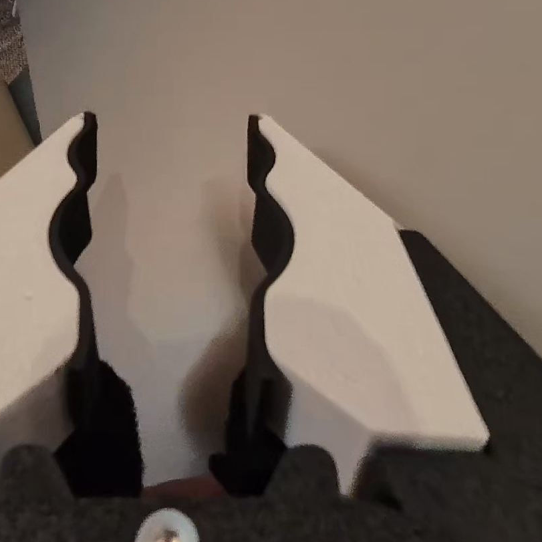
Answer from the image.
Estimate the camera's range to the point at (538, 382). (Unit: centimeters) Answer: Depth: 7.9 cm.
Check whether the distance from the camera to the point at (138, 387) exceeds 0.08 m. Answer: yes
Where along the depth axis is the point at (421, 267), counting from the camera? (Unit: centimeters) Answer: The depth is 9.2 cm.
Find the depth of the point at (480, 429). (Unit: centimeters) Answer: 7.3 cm.
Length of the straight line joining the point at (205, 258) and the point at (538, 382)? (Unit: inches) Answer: Just about 4.2 in.
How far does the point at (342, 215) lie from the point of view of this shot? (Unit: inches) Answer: The depth is 3.9 in.
